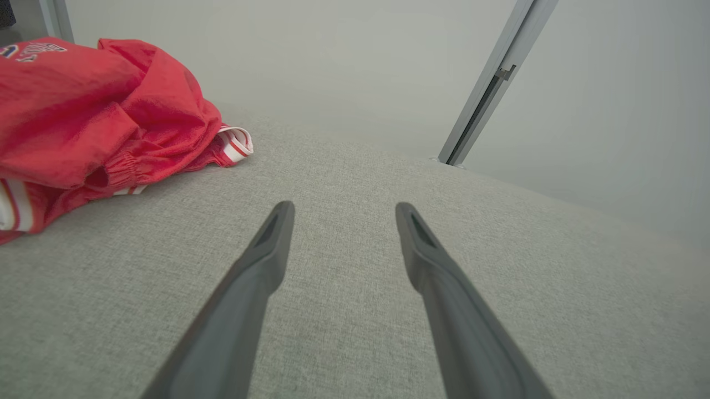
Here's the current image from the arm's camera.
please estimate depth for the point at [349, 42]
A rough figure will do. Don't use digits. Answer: sixty centimetres
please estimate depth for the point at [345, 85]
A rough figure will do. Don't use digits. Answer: sixty-six centimetres
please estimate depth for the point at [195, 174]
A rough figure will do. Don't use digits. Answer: twenty-six centimetres
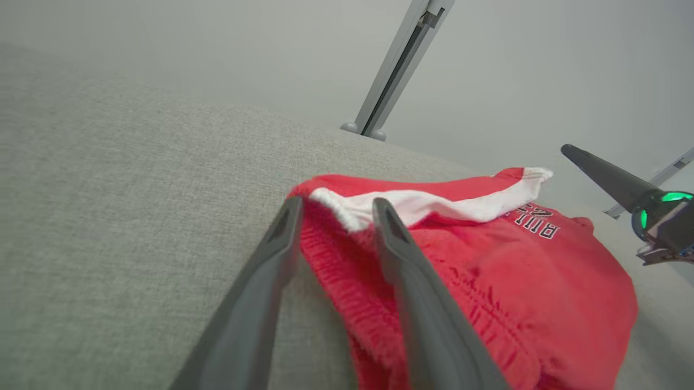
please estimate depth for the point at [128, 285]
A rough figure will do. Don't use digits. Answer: ten centimetres
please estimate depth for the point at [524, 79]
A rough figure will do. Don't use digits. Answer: fifty-eight centimetres
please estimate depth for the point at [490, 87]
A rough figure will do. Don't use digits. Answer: fifty-nine centimetres
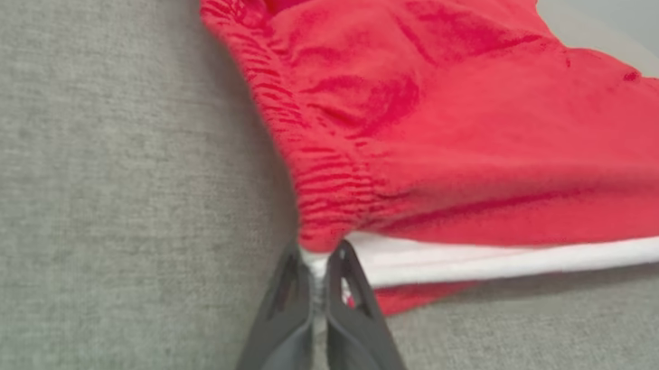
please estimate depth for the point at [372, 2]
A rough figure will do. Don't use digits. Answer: nineteen centimetres
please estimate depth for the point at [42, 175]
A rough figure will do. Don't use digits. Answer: eleven centimetres
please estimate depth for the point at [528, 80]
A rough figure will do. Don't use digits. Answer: twenty-three centimetres
